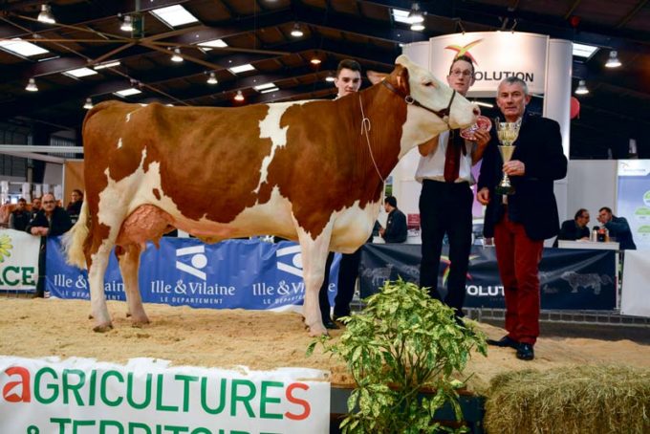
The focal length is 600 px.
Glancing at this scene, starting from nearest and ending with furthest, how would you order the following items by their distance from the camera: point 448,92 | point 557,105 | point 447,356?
point 447,356, point 448,92, point 557,105

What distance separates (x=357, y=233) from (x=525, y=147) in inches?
50.0

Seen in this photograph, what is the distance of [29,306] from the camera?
5645mm

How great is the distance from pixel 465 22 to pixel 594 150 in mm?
20408

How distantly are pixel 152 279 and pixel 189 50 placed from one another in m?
12.8

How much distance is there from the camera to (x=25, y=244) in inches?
335

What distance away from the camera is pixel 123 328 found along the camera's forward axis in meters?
4.60

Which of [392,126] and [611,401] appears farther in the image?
[392,126]

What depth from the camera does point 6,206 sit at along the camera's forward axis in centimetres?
1463

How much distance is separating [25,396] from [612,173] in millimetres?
15855

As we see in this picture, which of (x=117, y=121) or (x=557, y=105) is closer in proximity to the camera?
(x=117, y=121)

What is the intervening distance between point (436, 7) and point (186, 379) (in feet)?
42.5

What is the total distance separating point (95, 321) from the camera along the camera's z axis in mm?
4516

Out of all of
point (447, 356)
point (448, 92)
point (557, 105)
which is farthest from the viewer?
point (557, 105)

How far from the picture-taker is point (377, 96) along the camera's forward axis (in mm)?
4328

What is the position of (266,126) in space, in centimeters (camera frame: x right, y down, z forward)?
(-42, -65, 432)

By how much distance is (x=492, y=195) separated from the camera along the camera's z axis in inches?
164

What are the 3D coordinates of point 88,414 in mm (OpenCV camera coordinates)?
(-1342, 1120, 3412)

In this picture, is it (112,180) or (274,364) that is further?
(112,180)

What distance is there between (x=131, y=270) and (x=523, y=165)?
3116 millimetres

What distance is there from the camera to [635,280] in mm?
7824

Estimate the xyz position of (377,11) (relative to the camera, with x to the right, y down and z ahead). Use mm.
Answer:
(1467, -5774, 16938)

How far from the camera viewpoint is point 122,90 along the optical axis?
22.6 m
